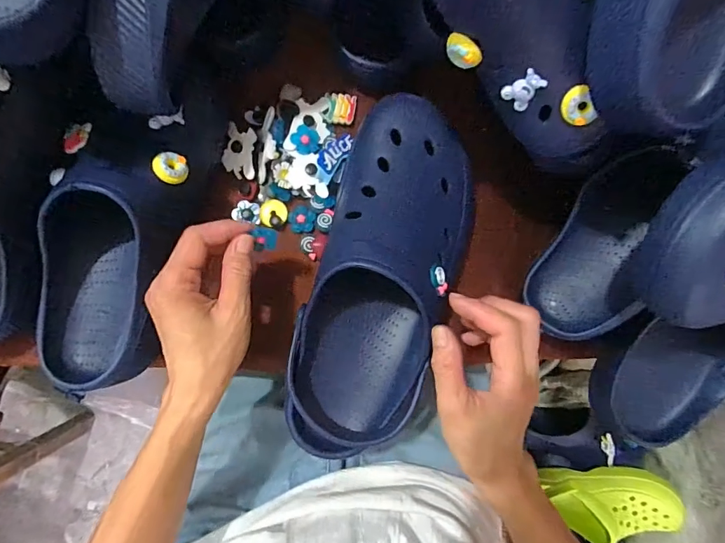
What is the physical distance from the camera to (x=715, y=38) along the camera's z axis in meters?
0.242

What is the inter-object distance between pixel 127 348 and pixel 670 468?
102.3 cm

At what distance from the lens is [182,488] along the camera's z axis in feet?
1.074

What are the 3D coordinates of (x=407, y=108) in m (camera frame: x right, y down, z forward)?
(0.037, -0.133, 0.361)

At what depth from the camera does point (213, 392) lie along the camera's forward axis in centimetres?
30.1

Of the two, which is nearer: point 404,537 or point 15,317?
point 15,317

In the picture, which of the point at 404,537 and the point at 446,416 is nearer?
the point at 446,416

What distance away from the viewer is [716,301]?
255 mm

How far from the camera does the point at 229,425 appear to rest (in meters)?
0.473

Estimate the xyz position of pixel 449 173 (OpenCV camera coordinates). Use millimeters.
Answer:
(73, -81, 365)

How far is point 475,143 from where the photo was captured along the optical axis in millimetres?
433

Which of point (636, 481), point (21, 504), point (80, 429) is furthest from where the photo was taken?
point (21, 504)

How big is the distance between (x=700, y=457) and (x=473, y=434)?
89.1 centimetres

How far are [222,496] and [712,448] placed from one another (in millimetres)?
1278

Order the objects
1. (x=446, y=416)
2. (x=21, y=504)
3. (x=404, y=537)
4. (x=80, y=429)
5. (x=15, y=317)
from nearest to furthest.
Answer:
1. (x=446, y=416)
2. (x=15, y=317)
3. (x=404, y=537)
4. (x=80, y=429)
5. (x=21, y=504)

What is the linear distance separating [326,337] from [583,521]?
0.710m

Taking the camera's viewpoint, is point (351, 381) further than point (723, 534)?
No

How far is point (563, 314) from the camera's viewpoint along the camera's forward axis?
383mm

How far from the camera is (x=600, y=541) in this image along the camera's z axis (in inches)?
30.12

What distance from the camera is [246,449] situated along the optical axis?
472 millimetres

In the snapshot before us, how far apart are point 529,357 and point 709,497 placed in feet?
3.010

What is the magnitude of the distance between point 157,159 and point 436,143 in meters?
0.213

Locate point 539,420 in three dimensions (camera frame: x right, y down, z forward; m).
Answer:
(0.376, 0.315, 0.909)
